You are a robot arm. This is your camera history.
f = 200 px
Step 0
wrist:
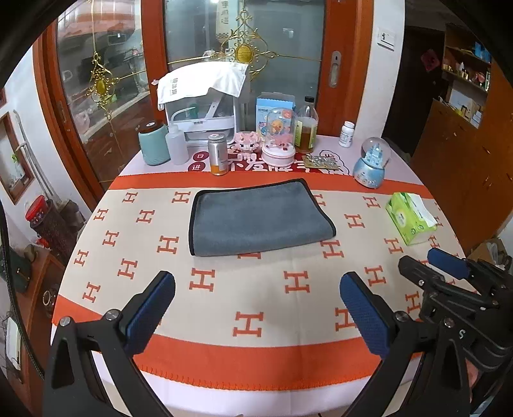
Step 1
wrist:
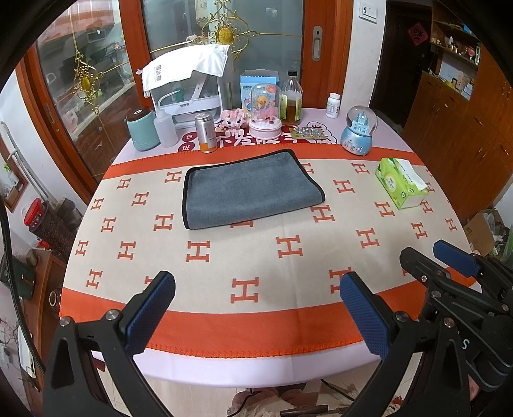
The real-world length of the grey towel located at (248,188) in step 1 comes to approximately 0.30 m.
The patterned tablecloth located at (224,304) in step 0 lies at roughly 0.32 m from the camera.
